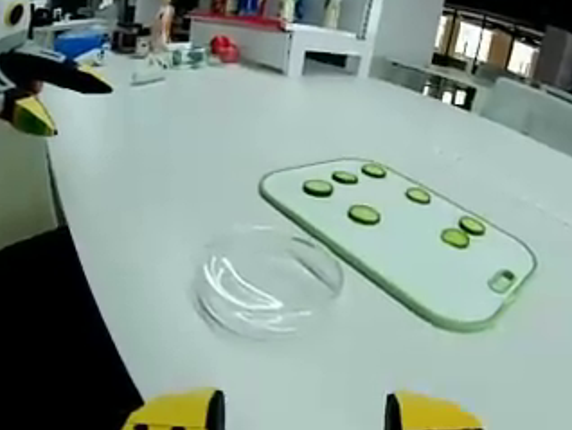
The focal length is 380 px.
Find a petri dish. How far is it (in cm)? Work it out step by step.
Pixel: (270, 281)
Opposite edges: (196, 269), (337, 297)
Span in the image = sqrt((337 - 196)^2 + (297 - 269)^2) = 144 px
Physical span ≈ 11.1 cm
Depth = focal length * physical span / span in the image = 380 * 11.1 / 144 = 29.3 cm
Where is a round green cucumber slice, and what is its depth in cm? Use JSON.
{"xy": [362, 215], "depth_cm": 38.0}
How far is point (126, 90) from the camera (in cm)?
74.5
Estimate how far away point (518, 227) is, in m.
0.437
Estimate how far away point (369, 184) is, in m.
0.462
